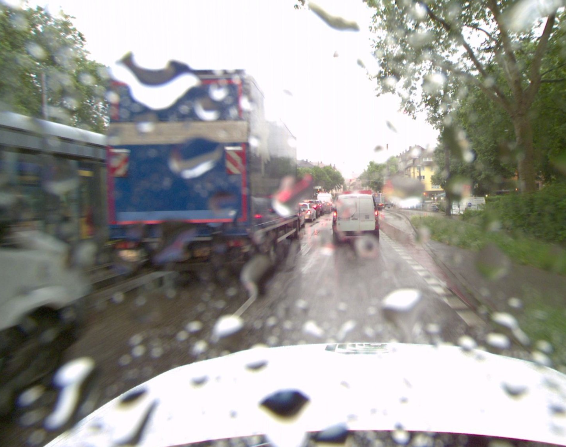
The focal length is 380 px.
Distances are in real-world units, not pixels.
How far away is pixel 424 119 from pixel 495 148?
49.6 feet

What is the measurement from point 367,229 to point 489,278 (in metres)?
6.94

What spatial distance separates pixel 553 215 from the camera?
1153 centimetres

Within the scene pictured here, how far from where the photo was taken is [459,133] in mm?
45033

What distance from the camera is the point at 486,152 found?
3447 cm

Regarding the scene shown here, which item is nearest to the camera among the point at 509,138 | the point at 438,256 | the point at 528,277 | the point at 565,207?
the point at 528,277

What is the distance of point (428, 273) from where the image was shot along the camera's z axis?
24.9 feet

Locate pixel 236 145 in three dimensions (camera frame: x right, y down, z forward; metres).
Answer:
(-0.79, -1.37, 6.89)

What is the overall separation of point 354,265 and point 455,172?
34884 mm

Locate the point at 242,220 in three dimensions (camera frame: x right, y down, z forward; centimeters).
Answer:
(-67, -6, 703)

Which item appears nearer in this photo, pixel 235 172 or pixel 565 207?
pixel 235 172

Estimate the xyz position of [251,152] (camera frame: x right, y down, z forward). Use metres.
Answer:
(-0.53, -1.25, 6.92)

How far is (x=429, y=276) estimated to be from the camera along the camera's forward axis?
7.10 meters

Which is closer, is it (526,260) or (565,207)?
(526,260)

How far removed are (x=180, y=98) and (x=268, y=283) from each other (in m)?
3.66

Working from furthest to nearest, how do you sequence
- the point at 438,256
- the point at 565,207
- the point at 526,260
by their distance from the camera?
the point at 565,207
the point at 438,256
the point at 526,260

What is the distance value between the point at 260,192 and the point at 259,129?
131cm

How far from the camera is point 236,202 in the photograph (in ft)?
23.0

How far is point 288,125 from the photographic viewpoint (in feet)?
22.8

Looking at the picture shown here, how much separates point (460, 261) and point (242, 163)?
18.3 feet

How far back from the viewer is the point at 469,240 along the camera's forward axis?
1086 centimetres

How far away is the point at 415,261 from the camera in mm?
9035

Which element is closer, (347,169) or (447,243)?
(447,243)
